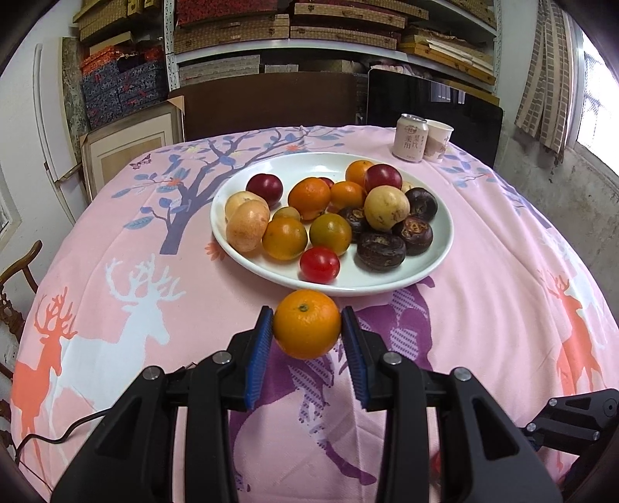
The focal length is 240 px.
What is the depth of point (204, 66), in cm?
78.0
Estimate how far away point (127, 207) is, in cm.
28.5
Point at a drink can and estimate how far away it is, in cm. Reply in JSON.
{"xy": [409, 138], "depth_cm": 38.4}
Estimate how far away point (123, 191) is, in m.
0.324
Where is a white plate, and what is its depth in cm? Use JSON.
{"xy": [387, 287], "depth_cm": 15.2}
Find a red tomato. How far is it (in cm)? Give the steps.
Position in the image: (320, 264)
Edges: (299, 265), (339, 265)
Size in pixels = 339 - 299 = 40 px
Real size ~ 3.0 cm
Depth = focal length * real size / size in pixels = 240 * 3.0 / 40 = 18.0 cm
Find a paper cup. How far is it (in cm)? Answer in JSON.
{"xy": [438, 139], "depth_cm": 39.2}
